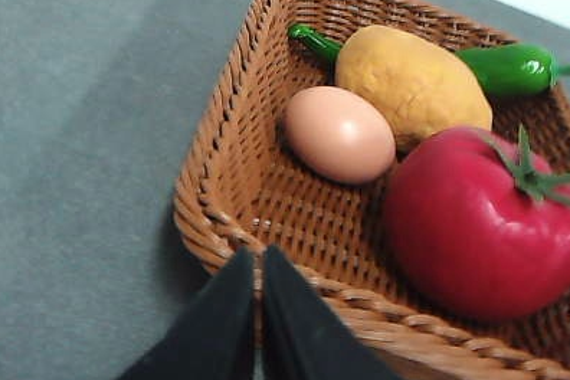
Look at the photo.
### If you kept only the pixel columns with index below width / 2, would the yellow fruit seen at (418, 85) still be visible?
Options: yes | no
no

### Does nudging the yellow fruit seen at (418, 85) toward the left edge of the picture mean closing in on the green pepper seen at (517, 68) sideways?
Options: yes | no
no

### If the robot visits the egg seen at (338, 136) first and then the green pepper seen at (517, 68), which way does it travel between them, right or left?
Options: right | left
right

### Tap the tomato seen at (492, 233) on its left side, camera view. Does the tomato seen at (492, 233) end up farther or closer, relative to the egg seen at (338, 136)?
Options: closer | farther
farther

